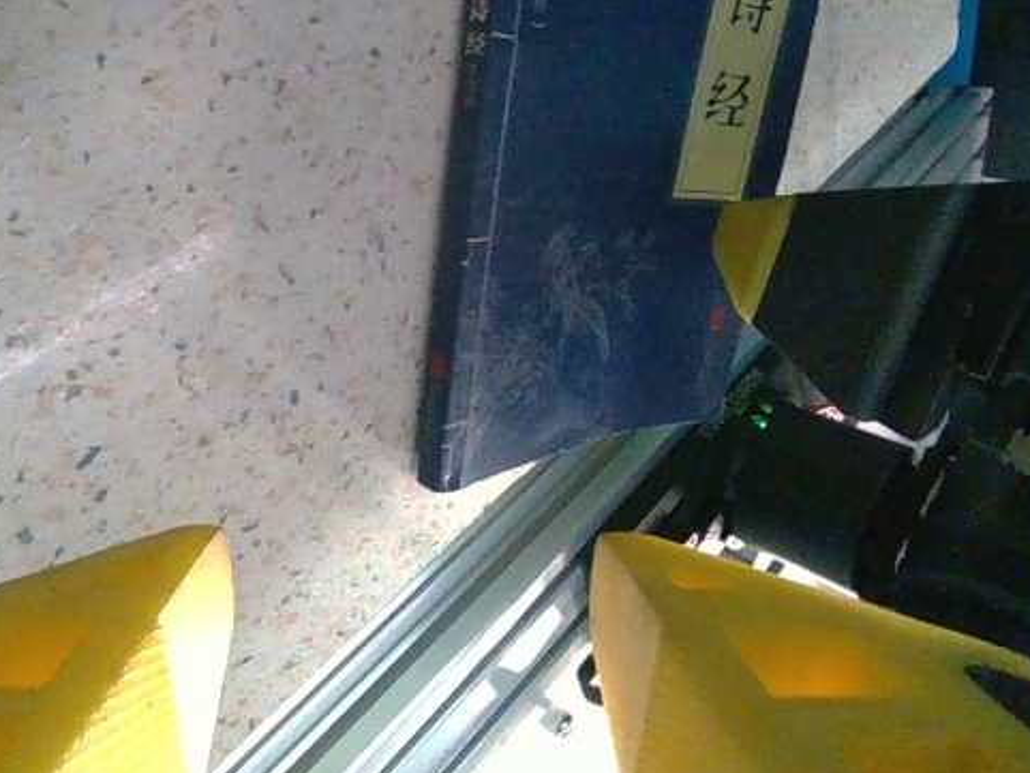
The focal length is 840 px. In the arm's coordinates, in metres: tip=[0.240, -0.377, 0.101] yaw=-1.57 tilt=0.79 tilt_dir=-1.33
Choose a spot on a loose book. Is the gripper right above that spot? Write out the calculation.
Loose book: at (613, 142)
Spot straight below the gripper: (80, 352)
Error right in the picture ~ 0.145 m
Error up in the picture ~ 0.025 m
Picture right, in the arm's axes = (cos(yaw), sin(yaw)) = (cos(-1.57), sin(-1.57)) = (0.001, -1.000)
Picture up, in the arm's axes = (-sin(yaw), cos(yaw)) = (1.000, 0.001)
Move = error right * picture right + error up * picture up = 0.145 * (0.001, -1.000) + 0.025 * (1.000, 0.001) = (0.025, -0.145) m
Goal = tip + move = (0.240, -0.377) + (0.025, -0.145) = (0.265, -0.522) m
Distance to move = sqrt(0.025**2 + (-0.145)**2) = 0.147 m
Lined up (within 0.02 m)? 0.147 >= 0.02, so no
